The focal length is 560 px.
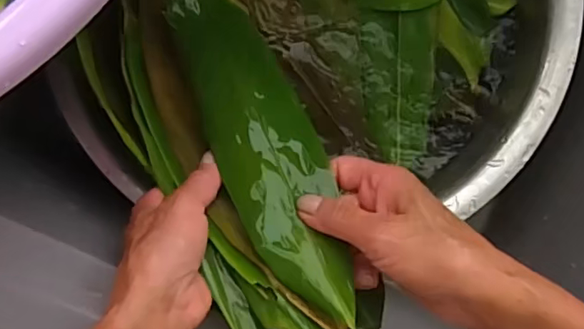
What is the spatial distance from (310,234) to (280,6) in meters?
0.247

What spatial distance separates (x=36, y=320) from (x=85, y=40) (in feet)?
0.641

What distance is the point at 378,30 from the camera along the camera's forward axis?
49.2 centimetres

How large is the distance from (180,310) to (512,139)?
309mm

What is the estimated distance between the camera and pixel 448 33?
1.616 ft

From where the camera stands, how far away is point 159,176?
1.125 feet

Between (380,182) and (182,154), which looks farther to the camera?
(182,154)

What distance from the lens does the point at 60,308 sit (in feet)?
1.101

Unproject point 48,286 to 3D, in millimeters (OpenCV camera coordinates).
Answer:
(-149, 74, 336)

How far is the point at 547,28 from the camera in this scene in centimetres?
47.2

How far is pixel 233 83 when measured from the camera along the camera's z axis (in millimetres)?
363

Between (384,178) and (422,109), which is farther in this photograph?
(422,109)

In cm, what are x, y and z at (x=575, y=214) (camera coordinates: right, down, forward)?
(22.4, 3.9, 45.5)

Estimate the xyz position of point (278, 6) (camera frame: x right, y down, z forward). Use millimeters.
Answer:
(-13, -139, 488)

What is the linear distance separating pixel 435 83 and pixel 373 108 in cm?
6.0

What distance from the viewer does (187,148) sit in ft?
1.208

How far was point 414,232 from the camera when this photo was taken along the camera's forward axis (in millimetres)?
282

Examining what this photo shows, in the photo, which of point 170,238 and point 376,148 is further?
point 376,148

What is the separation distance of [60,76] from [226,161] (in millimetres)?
180

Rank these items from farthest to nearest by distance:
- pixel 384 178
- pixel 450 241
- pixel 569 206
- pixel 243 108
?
pixel 569 206
pixel 243 108
pixel 384 178
pixel 450 241

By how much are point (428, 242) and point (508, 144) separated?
22.1cm

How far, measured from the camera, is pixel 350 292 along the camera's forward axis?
30.4 centimetres

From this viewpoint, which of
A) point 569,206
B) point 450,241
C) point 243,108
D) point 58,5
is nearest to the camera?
point 58,5
